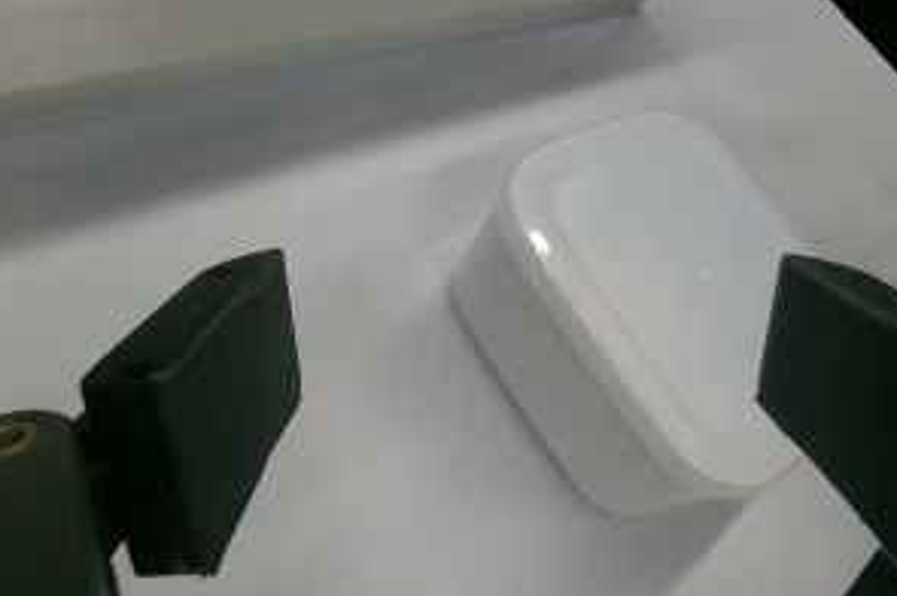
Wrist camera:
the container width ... 12.0 centimeters
